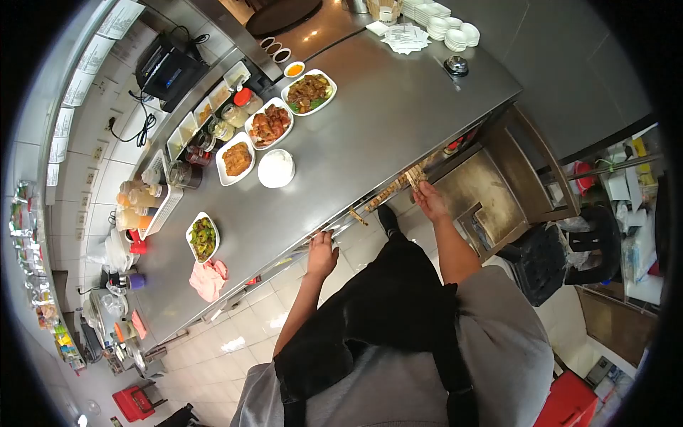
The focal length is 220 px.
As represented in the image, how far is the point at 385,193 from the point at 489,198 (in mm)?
550

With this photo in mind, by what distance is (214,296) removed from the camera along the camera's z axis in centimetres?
65.1

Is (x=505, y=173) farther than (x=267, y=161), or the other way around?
(x=505, y=173)

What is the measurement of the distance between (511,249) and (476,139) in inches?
21.73

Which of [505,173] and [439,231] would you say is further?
[505,173]

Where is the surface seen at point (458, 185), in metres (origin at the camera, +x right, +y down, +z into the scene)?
(0.521, -0.175, 0.836)

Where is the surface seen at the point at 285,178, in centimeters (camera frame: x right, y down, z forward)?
(-13.7, -12.3, 54.9)

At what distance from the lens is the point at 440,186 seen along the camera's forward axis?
84.1cm

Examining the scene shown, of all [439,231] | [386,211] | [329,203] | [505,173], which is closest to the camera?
[439,231]

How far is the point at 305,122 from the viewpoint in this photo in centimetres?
59.9

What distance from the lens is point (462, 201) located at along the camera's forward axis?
82.9cm

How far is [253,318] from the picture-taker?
150.6 cm

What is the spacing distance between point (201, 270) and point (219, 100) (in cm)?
61.8

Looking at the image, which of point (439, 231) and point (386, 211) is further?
point (386, 211)

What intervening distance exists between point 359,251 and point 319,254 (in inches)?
32.51

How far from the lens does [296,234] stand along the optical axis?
59.6cm

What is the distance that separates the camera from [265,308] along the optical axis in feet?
4.869

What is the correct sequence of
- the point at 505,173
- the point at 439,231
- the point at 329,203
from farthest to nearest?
the point at 505,173 → the point at 329,203 → the point at 439,231

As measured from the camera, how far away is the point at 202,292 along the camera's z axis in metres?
0.664

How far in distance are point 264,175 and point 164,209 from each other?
1.676 feet

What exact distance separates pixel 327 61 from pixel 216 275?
3.485ft

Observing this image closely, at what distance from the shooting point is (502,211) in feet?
2.501

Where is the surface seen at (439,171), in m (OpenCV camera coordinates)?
(0.433, -0.233, 0.847)
